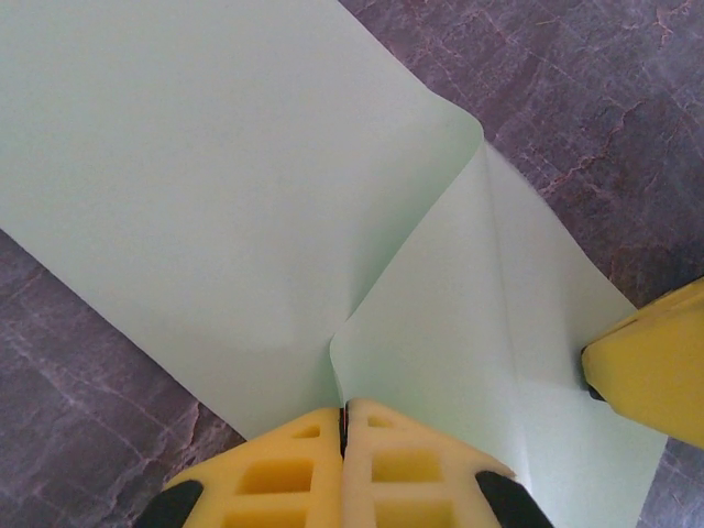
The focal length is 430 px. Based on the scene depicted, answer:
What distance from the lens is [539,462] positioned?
108mm

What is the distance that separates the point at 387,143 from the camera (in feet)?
0.366

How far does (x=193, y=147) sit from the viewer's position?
3.81 inches

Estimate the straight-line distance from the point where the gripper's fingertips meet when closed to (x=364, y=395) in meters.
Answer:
0.007

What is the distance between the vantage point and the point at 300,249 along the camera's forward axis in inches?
3.92

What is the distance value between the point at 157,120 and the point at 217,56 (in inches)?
0.85

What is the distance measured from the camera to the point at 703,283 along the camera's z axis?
116mm

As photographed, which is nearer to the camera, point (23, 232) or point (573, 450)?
point (23, 232)

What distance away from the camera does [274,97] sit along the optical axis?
10.5cm

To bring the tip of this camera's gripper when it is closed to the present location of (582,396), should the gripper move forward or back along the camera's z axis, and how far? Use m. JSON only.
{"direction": "forward", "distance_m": 0.022}

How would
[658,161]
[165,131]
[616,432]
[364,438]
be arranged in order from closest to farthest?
[364,438], [165,131], [616,432], [658,161]

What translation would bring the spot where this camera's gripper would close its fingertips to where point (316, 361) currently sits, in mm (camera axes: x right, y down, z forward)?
(-8, -13, 2)

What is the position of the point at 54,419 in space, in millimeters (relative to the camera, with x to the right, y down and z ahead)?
(-55, 29, 80)

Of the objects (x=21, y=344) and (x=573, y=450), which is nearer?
(x=21, y=344)

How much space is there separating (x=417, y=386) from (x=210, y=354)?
0.047m

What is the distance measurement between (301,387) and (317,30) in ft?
0.293

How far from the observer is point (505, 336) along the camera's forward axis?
0.110 meters

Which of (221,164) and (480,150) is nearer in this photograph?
(221,164)

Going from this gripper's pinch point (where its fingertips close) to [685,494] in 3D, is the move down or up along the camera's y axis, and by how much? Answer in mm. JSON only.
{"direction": "down", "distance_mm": 29}

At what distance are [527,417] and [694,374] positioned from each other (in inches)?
1.45

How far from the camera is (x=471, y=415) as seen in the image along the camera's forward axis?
104 mm

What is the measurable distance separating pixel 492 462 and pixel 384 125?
0.082 m

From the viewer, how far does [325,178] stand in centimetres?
10.5

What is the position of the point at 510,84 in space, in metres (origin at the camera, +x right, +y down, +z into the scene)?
(0.049, -0.054, 0.127)

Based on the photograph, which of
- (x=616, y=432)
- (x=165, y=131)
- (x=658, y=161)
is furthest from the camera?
(x=658, y=161)

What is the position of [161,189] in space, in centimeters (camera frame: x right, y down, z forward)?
(-4.0, -1.6, 9.3)

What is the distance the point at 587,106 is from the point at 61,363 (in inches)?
6.18
